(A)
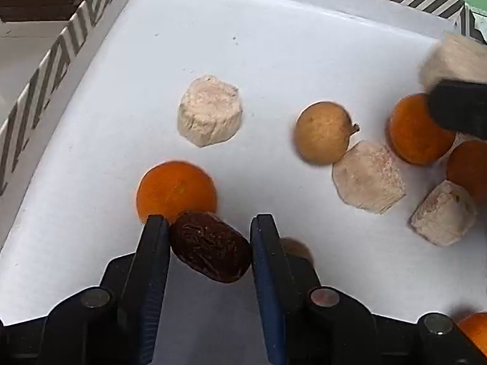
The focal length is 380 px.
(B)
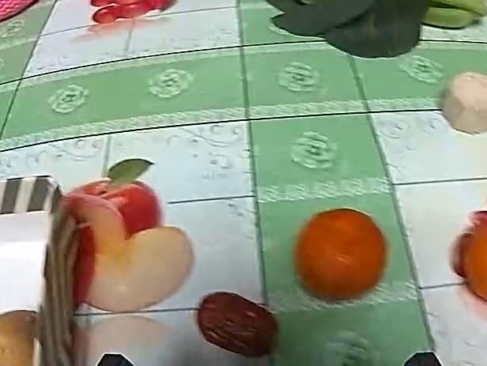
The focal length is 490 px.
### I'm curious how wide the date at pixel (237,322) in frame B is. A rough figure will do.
2 centimetres

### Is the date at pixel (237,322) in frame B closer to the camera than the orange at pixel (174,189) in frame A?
no

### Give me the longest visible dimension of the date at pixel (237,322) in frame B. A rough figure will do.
3 centimetres

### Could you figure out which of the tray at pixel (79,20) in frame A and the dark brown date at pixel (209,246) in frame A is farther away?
the tray

